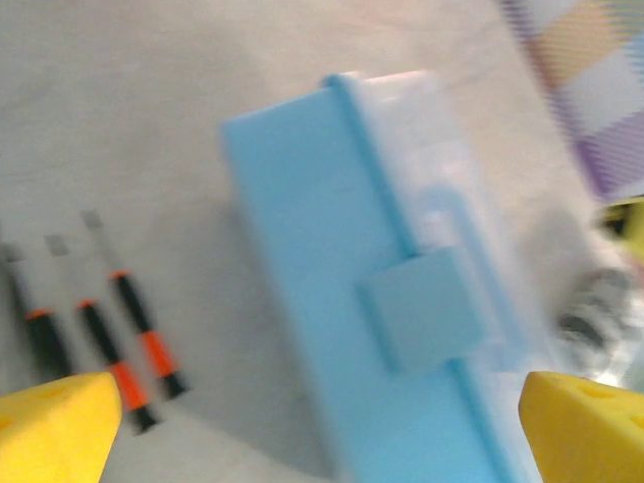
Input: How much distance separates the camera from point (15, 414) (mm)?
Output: 69
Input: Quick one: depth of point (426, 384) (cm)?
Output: 18.6
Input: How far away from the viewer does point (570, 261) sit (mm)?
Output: 482
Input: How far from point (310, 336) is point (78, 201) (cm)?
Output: 20.9
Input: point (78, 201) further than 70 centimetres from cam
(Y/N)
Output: N
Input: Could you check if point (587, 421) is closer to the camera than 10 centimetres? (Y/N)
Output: Y
